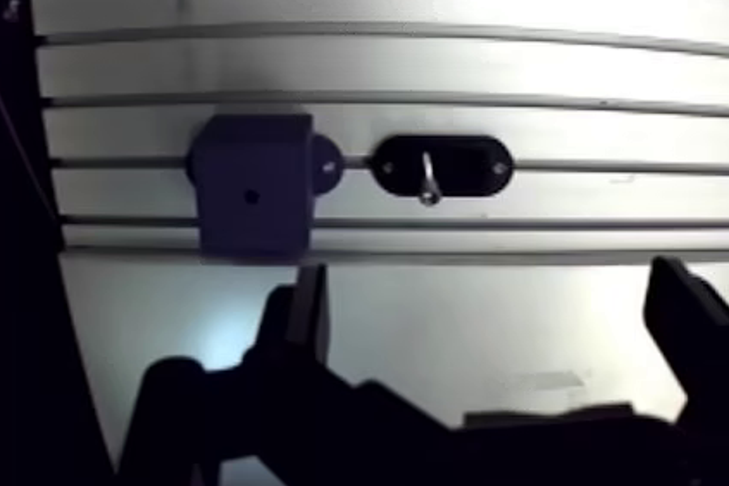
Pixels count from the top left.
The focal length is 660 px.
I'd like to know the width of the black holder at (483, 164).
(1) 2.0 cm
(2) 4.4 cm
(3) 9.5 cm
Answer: 2
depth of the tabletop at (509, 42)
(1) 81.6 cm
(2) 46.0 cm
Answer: 2
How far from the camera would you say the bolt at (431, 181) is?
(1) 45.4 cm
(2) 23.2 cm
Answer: 1
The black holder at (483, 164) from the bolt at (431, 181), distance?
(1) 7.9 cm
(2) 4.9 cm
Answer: 2
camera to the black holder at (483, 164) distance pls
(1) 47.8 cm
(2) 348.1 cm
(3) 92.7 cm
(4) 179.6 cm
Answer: 1
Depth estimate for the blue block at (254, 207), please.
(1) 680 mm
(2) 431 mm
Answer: 2
